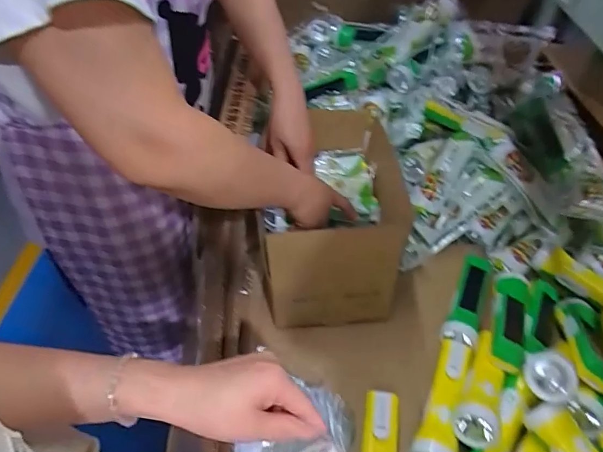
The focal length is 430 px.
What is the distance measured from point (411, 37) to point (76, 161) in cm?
65.0

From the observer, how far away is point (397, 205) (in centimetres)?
50.7

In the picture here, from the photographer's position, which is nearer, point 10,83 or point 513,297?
point 10,83

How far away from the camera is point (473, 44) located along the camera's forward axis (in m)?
0.722

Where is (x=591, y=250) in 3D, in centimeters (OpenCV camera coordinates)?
(46.2, 3.9, 64.7)

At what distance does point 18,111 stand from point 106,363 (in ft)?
0.890

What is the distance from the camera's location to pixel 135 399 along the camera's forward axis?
0.320 metres

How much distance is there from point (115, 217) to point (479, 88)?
66.5 centimetres

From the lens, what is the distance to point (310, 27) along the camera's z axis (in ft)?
3.011

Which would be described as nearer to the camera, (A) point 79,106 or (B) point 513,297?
(A) point 79,106

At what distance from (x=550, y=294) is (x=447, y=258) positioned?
169 mm

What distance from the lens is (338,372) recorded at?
2.121ft

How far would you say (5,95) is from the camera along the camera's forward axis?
430mm

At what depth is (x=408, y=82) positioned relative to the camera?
0.803m

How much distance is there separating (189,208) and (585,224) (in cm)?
60.8

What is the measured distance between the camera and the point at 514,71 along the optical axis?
75.5 centimetres

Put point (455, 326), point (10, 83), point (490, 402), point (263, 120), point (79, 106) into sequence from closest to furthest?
point (79, 106) → point (10, 83) → point (490, 402) → point (455, 326) → point (263, 120)

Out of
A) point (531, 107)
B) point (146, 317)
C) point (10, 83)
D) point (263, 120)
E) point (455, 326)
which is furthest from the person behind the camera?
point (263, 120)

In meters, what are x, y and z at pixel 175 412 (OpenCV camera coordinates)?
(-0.090, 0.134, 0.320)

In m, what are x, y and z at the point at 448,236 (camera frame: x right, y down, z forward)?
(0.248, 0.017, 0.699)

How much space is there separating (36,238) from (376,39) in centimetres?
70.4

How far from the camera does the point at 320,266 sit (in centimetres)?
52.5

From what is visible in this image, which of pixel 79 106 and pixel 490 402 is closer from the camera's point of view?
pixel 79 106
